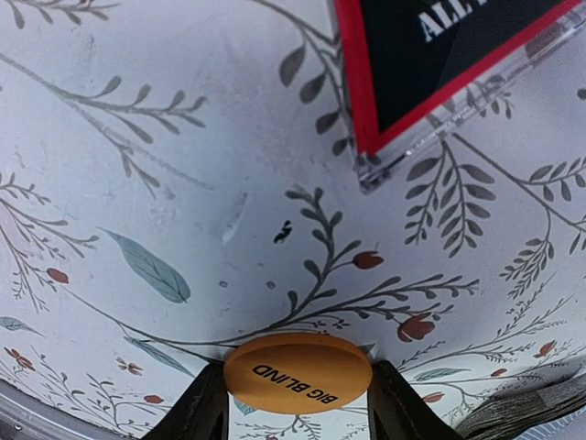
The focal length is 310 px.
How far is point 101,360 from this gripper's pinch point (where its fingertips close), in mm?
75

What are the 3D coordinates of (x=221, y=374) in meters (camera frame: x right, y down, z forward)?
(-0.023, 0.050, 0.090)

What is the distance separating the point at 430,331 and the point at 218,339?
63 millimetres

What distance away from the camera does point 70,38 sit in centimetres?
4.3

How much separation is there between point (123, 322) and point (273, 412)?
6.3cm

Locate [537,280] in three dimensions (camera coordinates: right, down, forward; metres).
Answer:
(0.075, 0.019, 0.075)

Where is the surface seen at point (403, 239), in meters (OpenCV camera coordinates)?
(0.024, 0.005, 0.066)

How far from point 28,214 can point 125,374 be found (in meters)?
0.071

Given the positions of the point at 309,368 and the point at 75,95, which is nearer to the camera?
the point at 75,95

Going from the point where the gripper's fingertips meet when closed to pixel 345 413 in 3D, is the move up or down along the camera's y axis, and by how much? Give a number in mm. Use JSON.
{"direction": "down", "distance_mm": 29}

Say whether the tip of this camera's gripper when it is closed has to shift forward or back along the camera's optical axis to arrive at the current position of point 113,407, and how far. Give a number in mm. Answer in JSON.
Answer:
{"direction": "forward", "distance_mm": 25}

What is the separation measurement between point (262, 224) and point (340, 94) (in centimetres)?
3.0

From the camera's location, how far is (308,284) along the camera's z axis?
7.2 centimetres

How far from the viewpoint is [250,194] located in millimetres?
60

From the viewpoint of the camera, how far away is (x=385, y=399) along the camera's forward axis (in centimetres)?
7.7

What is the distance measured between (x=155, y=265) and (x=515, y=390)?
0.569ft

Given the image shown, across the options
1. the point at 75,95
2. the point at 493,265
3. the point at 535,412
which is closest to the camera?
the point at 75,95

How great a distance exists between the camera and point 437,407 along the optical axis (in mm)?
114

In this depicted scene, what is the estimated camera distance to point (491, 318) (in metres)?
0.082

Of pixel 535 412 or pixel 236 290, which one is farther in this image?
pixel 535 412

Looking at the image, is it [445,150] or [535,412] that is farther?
[535,412]

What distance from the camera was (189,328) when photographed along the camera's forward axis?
81mm

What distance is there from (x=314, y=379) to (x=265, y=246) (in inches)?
1.98

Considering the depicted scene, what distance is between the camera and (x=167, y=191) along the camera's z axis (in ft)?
0.196

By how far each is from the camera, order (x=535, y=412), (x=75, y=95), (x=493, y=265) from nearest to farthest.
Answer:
(x=75, y=95)
(x=493, y=265)
(x=535, y=412)

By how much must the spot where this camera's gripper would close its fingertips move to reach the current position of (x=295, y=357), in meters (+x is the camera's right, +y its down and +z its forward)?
(-0.001, -0.013, -0.011)

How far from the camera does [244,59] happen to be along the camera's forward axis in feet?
0.156
